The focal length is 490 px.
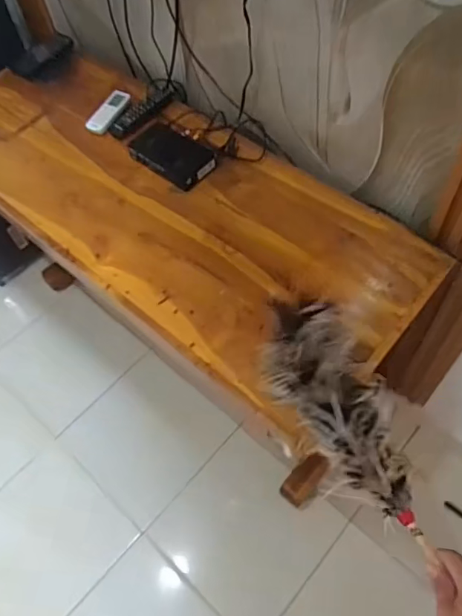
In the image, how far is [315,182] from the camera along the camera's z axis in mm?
990

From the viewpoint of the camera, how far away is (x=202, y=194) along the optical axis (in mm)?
993

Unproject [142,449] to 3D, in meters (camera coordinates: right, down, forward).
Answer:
(-0.291, 0.469, 1.620)

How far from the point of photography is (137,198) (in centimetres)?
100.4

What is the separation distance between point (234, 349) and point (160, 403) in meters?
0.888

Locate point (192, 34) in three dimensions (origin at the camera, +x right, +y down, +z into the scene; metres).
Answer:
(-0.080, -0.574, 1.028)

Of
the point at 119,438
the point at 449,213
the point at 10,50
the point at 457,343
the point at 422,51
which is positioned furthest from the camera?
the point at 119,438

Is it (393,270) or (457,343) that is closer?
(393,270)

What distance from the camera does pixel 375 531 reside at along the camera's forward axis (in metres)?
1.386

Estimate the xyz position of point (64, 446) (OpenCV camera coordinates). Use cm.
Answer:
(-53.3, 44.4, 156.5)

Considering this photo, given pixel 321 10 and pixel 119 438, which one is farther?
pixel 119 438

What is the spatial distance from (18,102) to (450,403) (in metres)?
1.408

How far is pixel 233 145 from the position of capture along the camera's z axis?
1038mm

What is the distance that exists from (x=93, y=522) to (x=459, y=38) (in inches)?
61.14

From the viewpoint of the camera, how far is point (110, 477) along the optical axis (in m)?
1.587

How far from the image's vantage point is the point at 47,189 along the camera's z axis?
3.445 ft

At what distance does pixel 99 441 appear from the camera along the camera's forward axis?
5.228 feet

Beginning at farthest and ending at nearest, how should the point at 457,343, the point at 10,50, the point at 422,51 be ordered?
1. the point at 10,50
2. the point at 457,343
3. the point at 422,51

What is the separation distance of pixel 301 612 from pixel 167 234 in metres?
1.023

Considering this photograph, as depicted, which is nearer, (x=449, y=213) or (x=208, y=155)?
(x=449, y=213)

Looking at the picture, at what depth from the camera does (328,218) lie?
953mm

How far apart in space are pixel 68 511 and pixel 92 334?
26.46 inches

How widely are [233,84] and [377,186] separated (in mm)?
388
